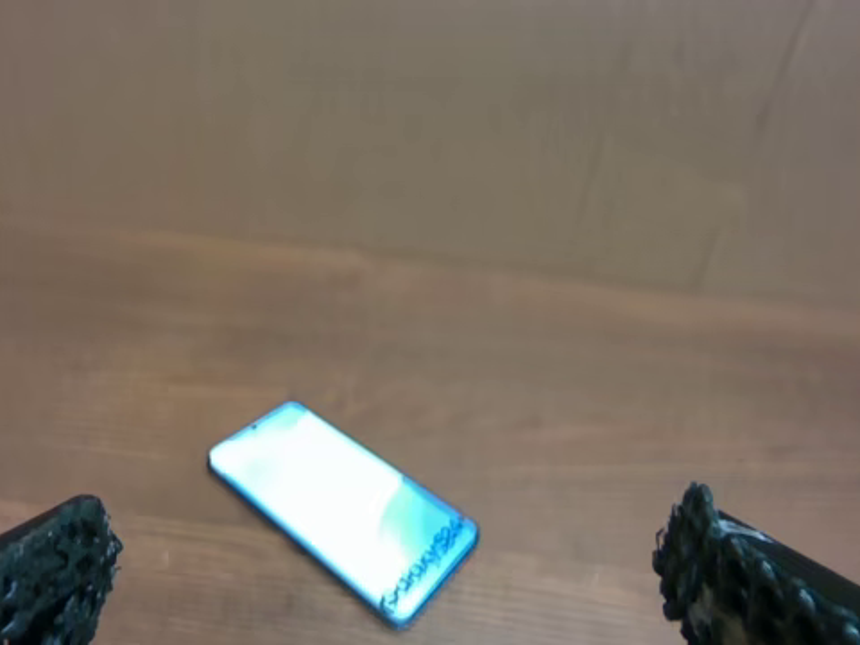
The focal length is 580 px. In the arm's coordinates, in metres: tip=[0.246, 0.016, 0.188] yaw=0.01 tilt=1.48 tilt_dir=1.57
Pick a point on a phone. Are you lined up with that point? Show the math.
Phone: pixel (341, 507)
Spot straight below the gripper: below the picture
Error right in the picture ≈ -0.011 m
Error up in the picture ≈ 0.163 m
Picture right, in the arm's axes = (cos(yaw), sin(yaw)) = (cos(0.01), sin(0.01)) = (1.000, 0.010)
Picture up, in the arm's axes = (-sin(yaw), cos(yaw)) = (-0.010, 1.000)
Move = error right × picture right + error up × picture up = -0.011 × (1.000, 0.010) + 0.163 × (-0.010, 1.000) = (-0.013, 0.163) m
Target = tip + move = (0.246, 0.016) + (-0.013, 0.163) = (0.233, 0.179) m
Distance to move = √((-0.013)² + 0.163²) = 0.164 m
Lined up (within 0.02 m)? 0.164 ≥ 0.02, so no
